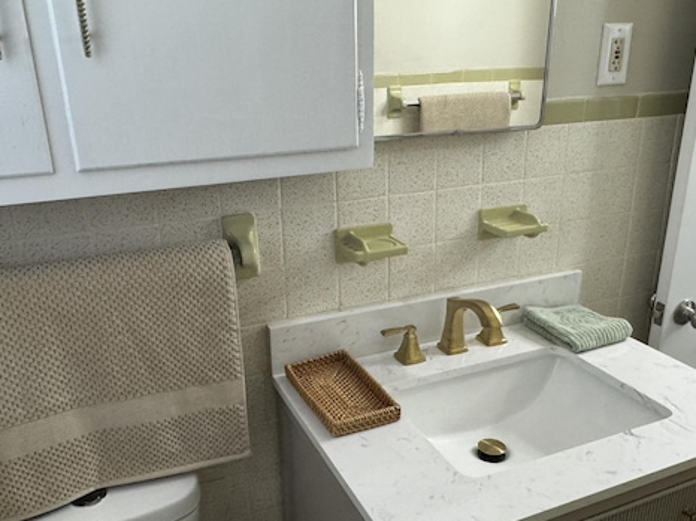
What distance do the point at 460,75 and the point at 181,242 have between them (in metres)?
0.61

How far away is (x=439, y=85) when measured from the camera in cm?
119

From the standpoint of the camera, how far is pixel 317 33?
834mm

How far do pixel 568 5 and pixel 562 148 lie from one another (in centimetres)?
28

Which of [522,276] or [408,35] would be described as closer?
[408,35]

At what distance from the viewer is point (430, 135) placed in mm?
1197

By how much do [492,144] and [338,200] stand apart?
350mm

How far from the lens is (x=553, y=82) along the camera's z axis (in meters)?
1.29

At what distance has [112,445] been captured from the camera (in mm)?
981

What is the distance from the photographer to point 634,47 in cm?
135

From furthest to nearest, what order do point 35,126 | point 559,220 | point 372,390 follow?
1. point 559,220
2. point 372,390
3. point 35,126

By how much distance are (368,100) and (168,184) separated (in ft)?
0.99

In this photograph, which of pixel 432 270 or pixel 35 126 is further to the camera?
pixel 432 270

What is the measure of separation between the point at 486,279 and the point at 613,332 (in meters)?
0.28

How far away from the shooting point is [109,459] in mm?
984

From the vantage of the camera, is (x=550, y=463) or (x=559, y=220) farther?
(x=559, y=220)

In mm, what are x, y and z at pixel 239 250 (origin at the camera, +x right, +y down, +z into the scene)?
(-190, -18, 1097)

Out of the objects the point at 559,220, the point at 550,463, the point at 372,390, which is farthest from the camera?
the point at 559,220

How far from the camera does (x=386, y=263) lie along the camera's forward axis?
1.26m

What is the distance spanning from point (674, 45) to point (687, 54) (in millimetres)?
50

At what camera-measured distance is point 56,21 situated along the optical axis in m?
0.72

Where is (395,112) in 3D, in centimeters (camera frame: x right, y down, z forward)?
(9, -27, 116)

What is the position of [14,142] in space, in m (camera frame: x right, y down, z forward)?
(-0.39, -0.14, 0.73)
